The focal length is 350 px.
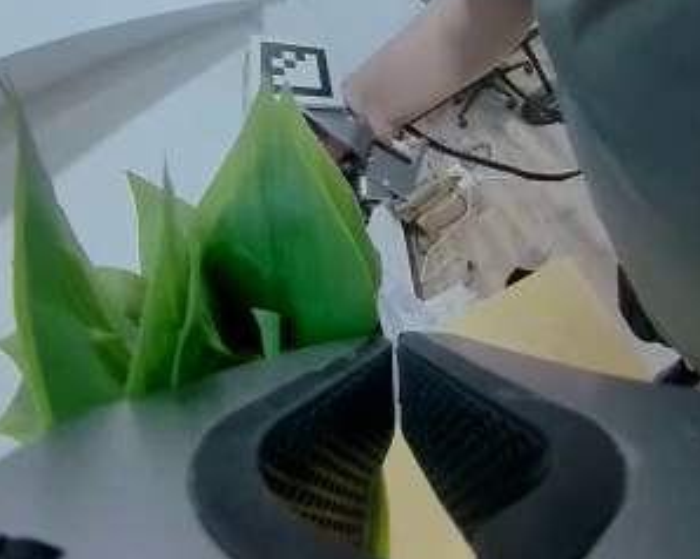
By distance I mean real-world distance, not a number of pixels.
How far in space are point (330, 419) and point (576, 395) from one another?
5.6cm

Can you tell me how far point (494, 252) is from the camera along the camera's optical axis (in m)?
1.554

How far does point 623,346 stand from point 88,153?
0.947m

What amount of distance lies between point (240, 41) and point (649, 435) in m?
1.794

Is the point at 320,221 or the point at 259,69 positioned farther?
the point at 259,69

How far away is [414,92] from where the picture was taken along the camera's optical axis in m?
0.280

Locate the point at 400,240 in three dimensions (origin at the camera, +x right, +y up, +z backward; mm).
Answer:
(260, 195, -1822)

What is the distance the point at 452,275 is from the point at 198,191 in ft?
3.976

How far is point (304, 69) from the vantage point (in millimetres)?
220

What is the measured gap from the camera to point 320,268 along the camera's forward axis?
0.358 feet

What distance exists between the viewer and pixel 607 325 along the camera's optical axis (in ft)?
1.364

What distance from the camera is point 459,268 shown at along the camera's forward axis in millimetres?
1649

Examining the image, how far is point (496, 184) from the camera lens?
1.743m

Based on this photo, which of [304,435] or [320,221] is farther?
[320,221]

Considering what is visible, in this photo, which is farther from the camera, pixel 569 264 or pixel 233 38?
pixel 233 38

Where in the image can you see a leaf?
(377, 520)

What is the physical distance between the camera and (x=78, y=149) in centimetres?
57.9

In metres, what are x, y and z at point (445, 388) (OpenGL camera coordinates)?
(0.024, -0.029, -0.093)
